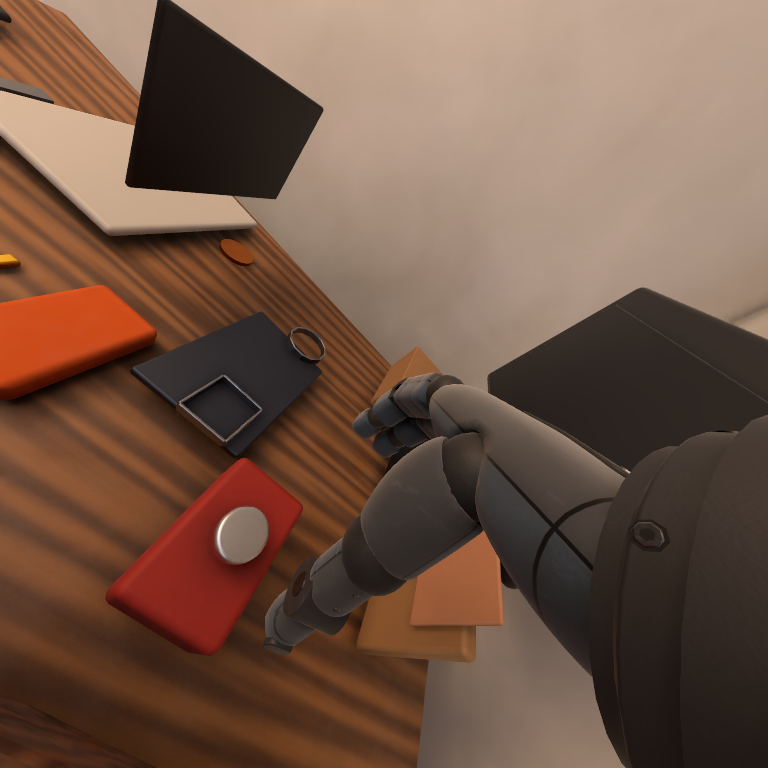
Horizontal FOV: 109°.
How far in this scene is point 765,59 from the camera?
488mm

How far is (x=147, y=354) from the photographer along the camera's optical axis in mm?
340

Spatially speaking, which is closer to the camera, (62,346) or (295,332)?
(62,346)

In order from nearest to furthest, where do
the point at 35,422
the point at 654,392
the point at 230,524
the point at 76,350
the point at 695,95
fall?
the point at 230,524 < the point at 35,422 < the point at 76,350 < the point at 654,392 < the point at 695,95

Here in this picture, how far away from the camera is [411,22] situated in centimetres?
58.5

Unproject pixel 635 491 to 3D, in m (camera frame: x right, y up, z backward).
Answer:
(0.039, -0.017, -0.042)

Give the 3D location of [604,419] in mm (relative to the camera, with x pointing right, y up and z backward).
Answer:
(269, -43, -330)

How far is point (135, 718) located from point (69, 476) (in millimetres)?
200

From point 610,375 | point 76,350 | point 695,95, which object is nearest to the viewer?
point 76,350

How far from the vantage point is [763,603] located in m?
0.024

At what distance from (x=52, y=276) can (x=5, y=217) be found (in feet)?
0.273

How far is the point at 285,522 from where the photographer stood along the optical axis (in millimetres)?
277

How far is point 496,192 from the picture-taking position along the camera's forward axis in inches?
27.11

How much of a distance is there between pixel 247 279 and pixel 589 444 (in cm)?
61.7

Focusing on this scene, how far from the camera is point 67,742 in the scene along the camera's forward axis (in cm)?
15.3

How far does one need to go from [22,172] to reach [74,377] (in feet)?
0.999

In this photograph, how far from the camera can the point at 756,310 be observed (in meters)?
0.662

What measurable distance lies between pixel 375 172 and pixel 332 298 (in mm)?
389

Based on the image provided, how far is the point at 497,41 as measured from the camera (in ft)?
1.853

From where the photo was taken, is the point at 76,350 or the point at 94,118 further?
the point at 94,118

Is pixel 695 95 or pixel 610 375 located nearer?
pixel 610 375

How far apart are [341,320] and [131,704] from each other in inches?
25.10

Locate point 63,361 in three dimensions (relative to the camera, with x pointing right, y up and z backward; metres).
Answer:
(-0.307, 0.022, -0.259)
